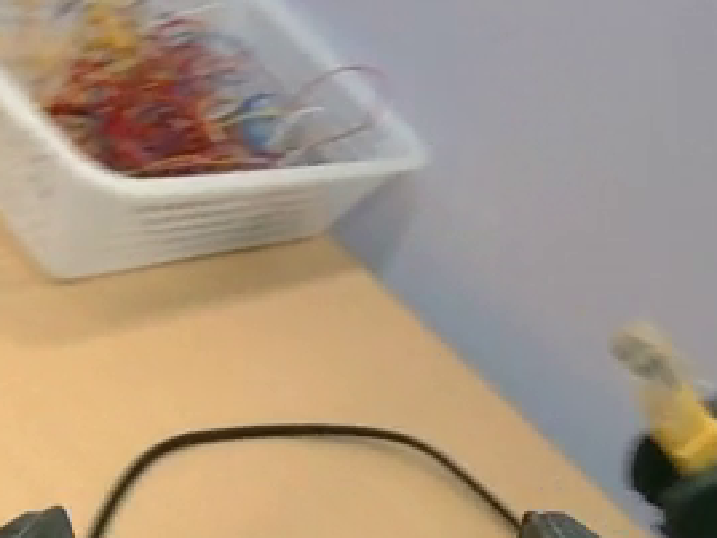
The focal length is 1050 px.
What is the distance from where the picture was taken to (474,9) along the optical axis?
2.643ft

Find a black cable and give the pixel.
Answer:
(276, 429)

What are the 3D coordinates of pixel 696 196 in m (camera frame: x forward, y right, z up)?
(0.750, 0.236, 0.049)

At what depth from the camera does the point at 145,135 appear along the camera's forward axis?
733 millimetres

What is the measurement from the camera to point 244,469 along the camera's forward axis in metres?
0.592

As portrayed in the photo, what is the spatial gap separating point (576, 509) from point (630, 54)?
32.1 centimetres

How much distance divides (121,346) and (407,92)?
34.0cm

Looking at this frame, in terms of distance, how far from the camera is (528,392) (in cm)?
84.0

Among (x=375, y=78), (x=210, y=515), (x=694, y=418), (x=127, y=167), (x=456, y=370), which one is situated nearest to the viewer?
(x=694, y=418)

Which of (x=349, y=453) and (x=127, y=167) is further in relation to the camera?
(x=127, y=167)

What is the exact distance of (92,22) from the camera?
0.761m

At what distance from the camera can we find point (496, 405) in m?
0.794

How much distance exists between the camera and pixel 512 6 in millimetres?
792

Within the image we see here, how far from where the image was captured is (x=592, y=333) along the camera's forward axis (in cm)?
80.5

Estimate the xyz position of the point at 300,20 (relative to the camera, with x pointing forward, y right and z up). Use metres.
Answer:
(0.878, -0.047, 0.198)

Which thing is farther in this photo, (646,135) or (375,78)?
(375,78)

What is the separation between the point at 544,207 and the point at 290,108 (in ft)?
0.694

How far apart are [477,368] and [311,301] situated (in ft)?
0.553
